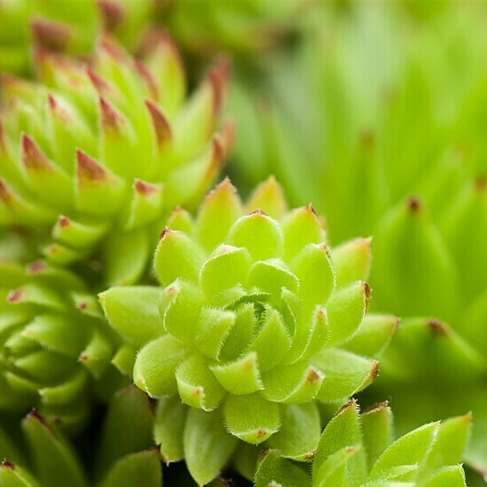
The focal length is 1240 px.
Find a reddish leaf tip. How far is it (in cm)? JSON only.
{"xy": [159, 123], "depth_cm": 13.4}
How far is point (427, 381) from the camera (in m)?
0.152
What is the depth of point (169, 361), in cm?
12.0
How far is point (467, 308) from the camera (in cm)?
15.5
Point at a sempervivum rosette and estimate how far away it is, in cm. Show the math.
Location: (248, 329)
Opposite edges: (178, 458), (312, 209)
Size in pixels = sqrt((312 - 178)^2 + (458 - 209)^2) = 283 px
Actual size ≈ 2.7 cm
Depth = focal length * actual size / size in pixels = 1240 * 2.7 / 283 = 11.8 cm
